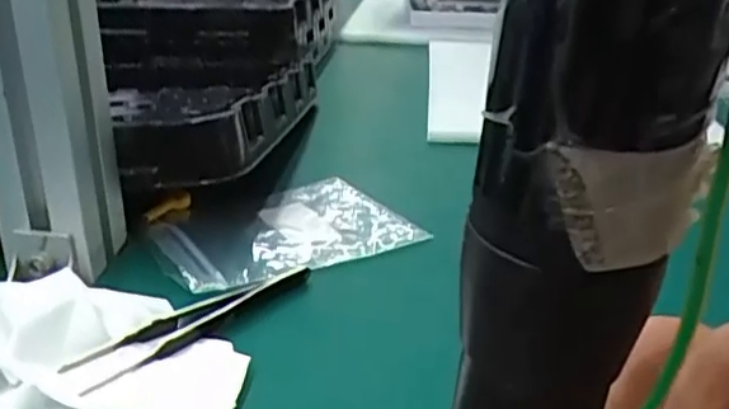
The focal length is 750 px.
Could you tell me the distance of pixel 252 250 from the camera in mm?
373

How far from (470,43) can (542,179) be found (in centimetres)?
92.0

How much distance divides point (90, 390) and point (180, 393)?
0.032m

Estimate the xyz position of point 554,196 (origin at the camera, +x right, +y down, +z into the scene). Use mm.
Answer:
(27, -1, 105)

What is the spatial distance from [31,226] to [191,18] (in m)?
0.377

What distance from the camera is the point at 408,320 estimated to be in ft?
1.110

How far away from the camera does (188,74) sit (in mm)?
652

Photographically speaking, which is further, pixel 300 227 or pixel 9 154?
pixel 300 227

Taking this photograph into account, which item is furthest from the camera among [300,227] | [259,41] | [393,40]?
[393,40]

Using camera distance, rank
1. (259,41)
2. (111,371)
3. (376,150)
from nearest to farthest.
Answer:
(111,371), (259,41), (376,150)

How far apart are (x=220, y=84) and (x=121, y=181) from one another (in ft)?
0.951

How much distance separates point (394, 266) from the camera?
0.371 metres

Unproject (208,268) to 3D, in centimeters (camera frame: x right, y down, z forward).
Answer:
(-7.2, 3.0, 34.8)

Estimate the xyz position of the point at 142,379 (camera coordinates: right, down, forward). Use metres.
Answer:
(-0.081, 0.064, 0.273)

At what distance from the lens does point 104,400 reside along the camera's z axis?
262 millimetres

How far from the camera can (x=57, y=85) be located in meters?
0.301

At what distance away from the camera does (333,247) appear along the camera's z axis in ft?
1.275

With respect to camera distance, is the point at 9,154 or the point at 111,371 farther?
the point at 9,154

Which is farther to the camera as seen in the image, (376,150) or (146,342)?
(376,150)

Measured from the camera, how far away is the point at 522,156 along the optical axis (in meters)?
0.106

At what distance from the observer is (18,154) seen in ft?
1.030

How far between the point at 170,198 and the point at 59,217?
0.311 ft

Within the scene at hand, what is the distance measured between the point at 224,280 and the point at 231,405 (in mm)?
87
